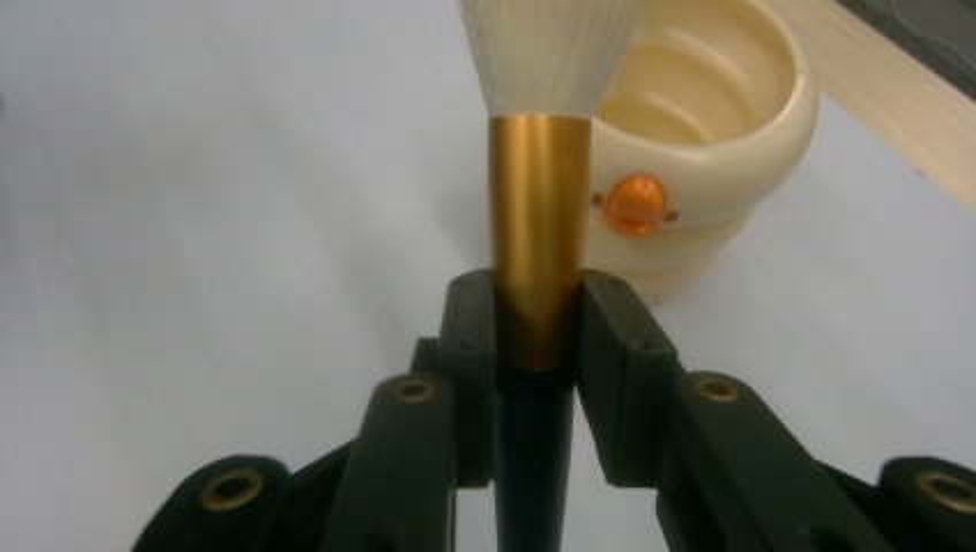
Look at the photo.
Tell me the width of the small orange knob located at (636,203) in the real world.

1.8 cm.

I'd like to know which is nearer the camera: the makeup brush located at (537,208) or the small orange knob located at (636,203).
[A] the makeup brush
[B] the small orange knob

A

